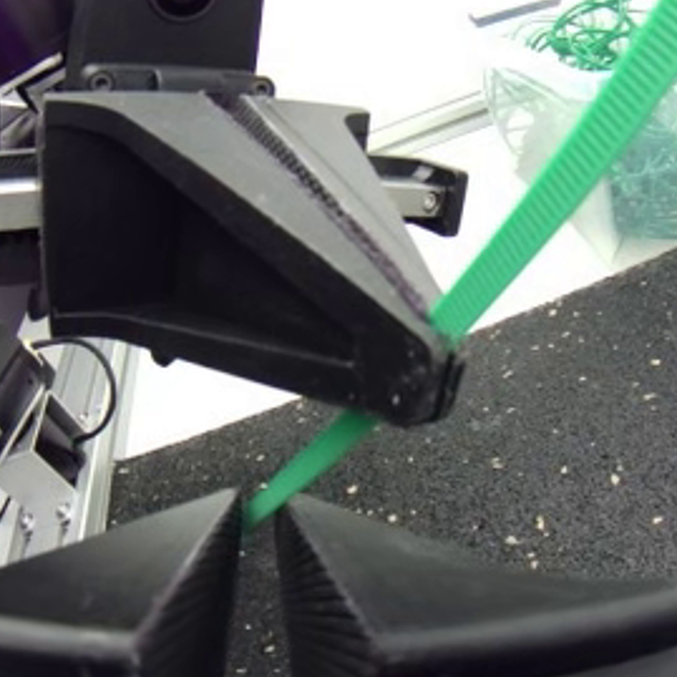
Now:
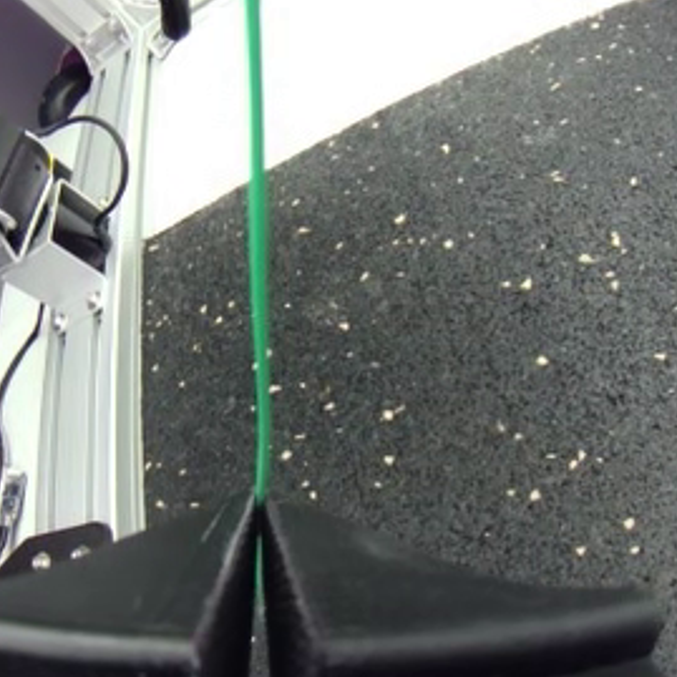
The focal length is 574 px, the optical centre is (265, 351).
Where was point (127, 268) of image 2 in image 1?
[97, 485]
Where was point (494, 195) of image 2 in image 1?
[438, 476]
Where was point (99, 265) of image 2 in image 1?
[72, 479]
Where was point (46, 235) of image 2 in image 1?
[29, 443]
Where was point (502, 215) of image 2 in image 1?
[443, 495]
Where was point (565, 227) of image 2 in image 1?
[497, 511]
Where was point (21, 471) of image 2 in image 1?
out of view
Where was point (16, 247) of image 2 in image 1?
out of view
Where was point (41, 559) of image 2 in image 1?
out of view
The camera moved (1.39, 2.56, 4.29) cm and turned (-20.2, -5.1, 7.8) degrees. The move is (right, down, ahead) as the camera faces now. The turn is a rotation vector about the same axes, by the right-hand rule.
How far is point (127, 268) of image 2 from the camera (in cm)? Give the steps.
Same point in image 1: (97, 485)
Lens distortion: too large to triangulate
Depth by eye ≈ 41.2 cm
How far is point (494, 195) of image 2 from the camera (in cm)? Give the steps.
Same point in image 1: (438, 476)
Lens distortion: too large to triangulate
Depth by eye ≈ 27.7 cm
